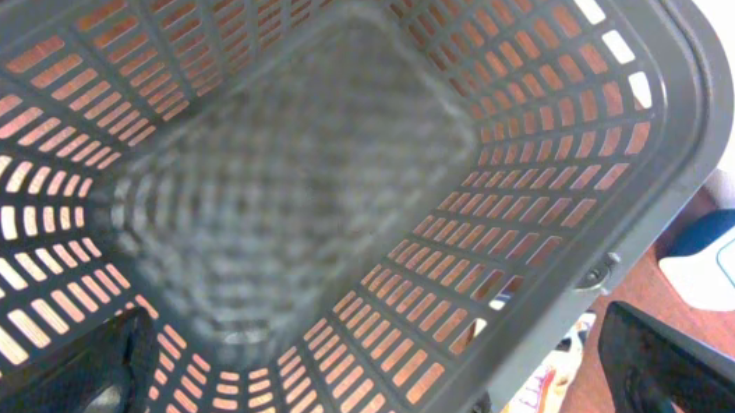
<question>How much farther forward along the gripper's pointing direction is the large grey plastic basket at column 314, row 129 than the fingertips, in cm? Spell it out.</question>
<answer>Thirty-six centimetres</answer>
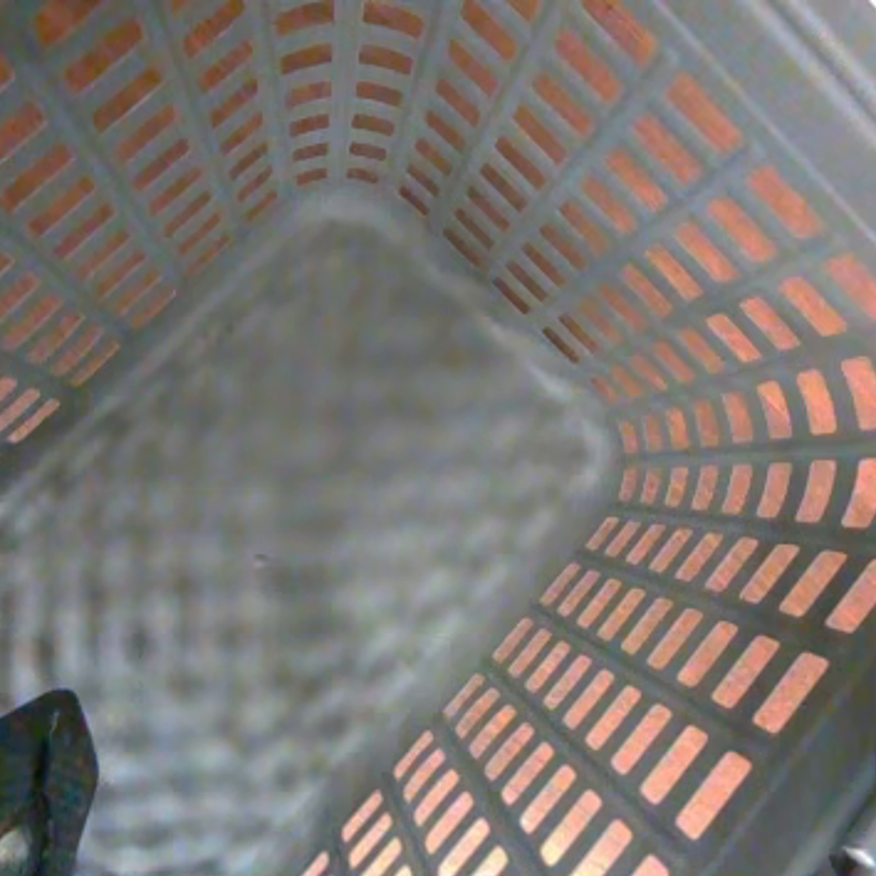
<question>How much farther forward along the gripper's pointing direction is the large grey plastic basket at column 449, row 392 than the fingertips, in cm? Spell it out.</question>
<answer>Thirty-two centimetres</answer>
